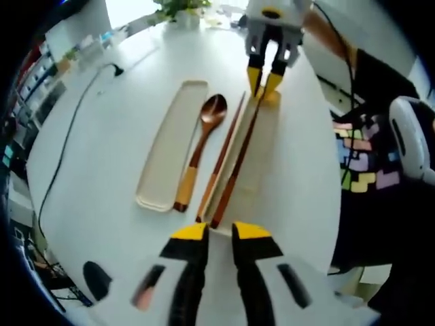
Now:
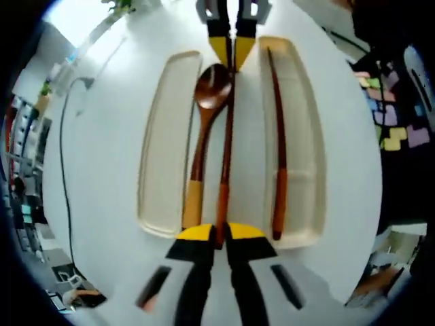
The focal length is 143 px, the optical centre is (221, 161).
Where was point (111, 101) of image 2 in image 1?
[133, 101]
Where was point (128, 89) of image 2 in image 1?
[150, 97]
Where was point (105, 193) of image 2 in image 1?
[110, 170]
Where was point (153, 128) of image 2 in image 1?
[165, 130]
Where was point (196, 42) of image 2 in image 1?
[210, 74]
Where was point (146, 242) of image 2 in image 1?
[135, 215]
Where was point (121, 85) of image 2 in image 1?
[144, 91]
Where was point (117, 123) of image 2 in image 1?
[136, 120]
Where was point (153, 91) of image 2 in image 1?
[170, 104]
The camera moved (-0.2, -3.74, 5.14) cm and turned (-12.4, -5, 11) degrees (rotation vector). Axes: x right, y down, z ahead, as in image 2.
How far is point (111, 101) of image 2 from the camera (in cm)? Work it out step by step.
Match in image 1: (133, 101)
Lens distortion: too large to triangulate
Depth by eye ≈ 17.5 cm
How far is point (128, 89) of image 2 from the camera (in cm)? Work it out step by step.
Match in image 1: (150, 97)
Lens distortion: too large to triangulate
Depth by eye ≈ 17.1 cm
